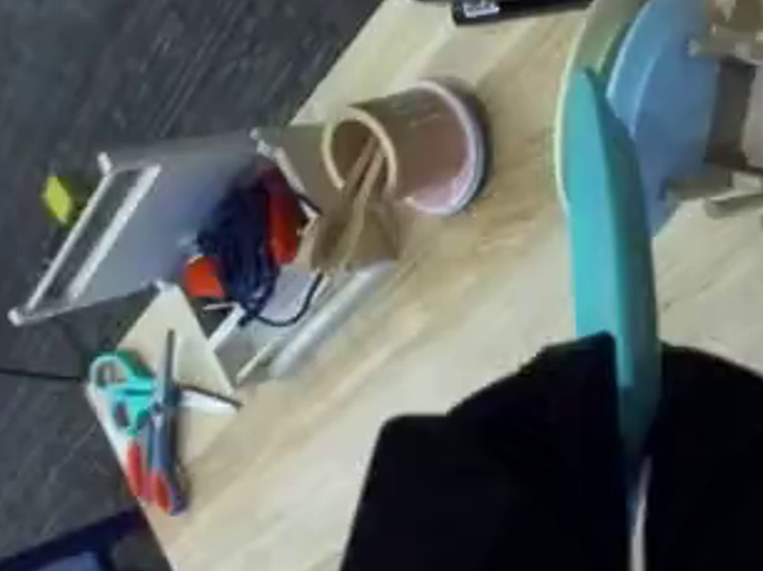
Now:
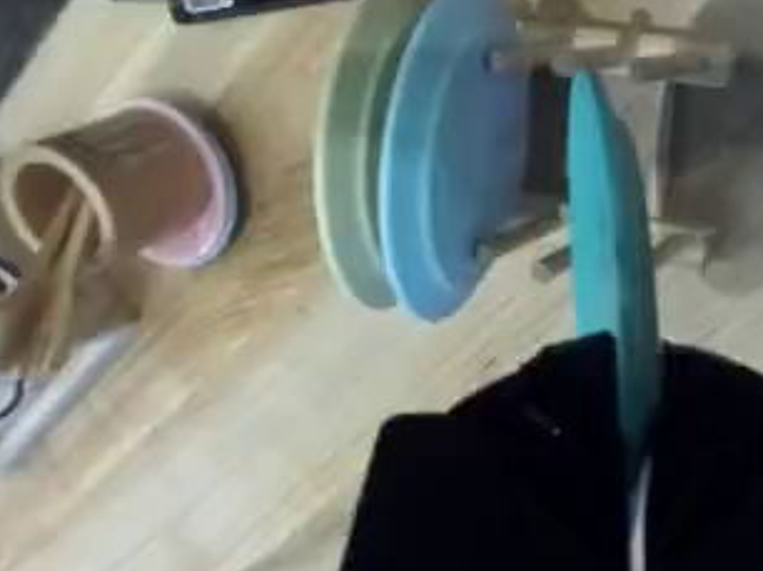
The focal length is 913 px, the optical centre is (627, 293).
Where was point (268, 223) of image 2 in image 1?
[504, 184]
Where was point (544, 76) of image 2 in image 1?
[731, 66]
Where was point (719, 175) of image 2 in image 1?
out of view
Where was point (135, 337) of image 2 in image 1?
[395, 270]
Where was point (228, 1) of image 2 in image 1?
[496, 7]
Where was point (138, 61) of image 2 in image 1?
[424, 52]
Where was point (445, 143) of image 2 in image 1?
[648, 102]
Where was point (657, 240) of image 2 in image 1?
out of view
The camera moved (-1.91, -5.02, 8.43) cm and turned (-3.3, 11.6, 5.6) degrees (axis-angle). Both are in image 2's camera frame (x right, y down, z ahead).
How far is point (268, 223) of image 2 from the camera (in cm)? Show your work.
Same point in image 1: (504, 184)
Lens distortion: small
Corrected for the turn = (504, 184) rotated by (3.3, -11.6, -5.6) degrees = (292, 146)
Shift in y = 146 - 223 = -77 px
Pixels from centre = 146 - 293 = -147 px
Depth = (focal length * move down - pixels from centre * move ahead) / shift = (913 * (-5.02) - (-147) * 8.43) / (-77) = (-4583.26 - (-1239.21)) / (-77) = -3344.05 / (-77) = 43.4 cm
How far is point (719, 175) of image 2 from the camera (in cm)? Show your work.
Same point in image 1: out of view, so can't triangulate
Estimated depth ~ 34.7 cm
